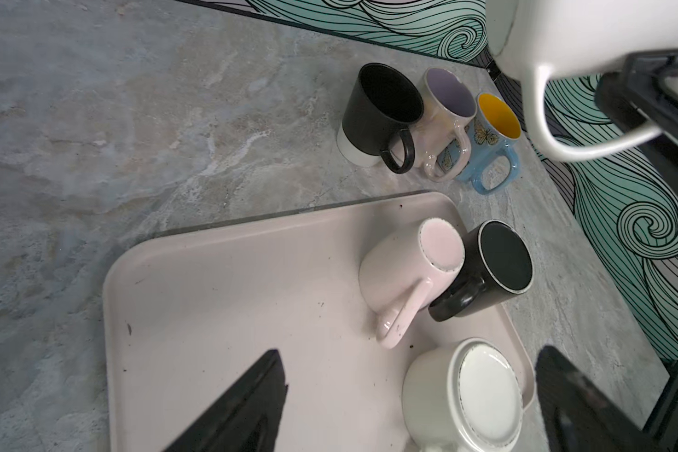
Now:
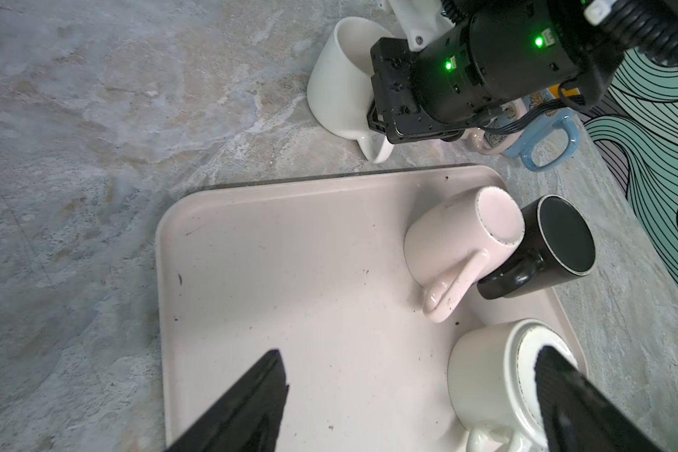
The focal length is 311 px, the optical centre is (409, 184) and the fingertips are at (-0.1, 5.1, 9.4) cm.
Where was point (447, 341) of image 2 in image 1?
[402, 365]
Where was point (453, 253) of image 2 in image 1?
[401, 281]
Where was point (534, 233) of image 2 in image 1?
[475, 257]
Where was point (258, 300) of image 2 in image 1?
[210, 342]
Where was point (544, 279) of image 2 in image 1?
[490, 297]
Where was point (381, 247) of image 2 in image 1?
[336, 278]
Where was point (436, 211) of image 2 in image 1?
[389, 240]
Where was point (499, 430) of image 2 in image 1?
[447, 446]
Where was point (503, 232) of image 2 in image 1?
[443, 260]
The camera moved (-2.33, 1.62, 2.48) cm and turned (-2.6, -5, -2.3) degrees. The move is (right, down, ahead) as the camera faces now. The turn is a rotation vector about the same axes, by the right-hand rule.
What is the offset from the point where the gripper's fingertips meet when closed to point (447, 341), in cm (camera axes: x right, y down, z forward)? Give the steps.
In image 1: (402, 365)
Lens distortion: small
Corrected for the turn = (402, 365) rotated by (2.6, 5, 2.3) degrees = (422, 347)
Parallax in x = 422 - 447 = -25 px
Pixels from centre = 422 - 409 = 13 px
Depth = (focal length * move right - pixels from centre * move ahead) / parallax = (311 * (-2.33) - 13 * 2.48) / (-25) = (-724.63 - 32.24) / (-25) = -756.87 / (-25) = 30.3 cm
Right of the camera: about 3.7 cm
Down from the camera: about 14.4 cm
Offset = (right, down, depth) - fingertips = (3.7, 14.4, 30.3) - (-0.1, 5.1, 9.4) = (3.8, 9.3, 20.9) cm
Would closing now pinch that exact spot? no
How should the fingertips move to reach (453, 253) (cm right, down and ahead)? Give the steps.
In image 1: (401, 281)
Lens distortion: small
Corrected for the turn = (401, 281) rotated by (2.6, 5, 2.3) degrees = (425, 266)
Parallax in x = 425 - 453 = -28 px
Pixels from centre = 425 - 409 = 16 px
Depth = (focal length * move right - pixels from centre * move ahead) / parallax = (311 * (-2.33) - 16 * 2.48) / (-28) = (-724.63 - 39.68) / (-28) = -764.31 / (-28) = 27.3 cm
Right of the camera: about 3.8 cm
Down from the camera: about 5.7 cm
Offset = (right, down, depth) - fingertips = (3.8, 5.7, 27.3) - (-0.1, 5.1, 9.4) = (3.9, 0.6, 17.9) cm
Would closing now pinch that exact spot? no
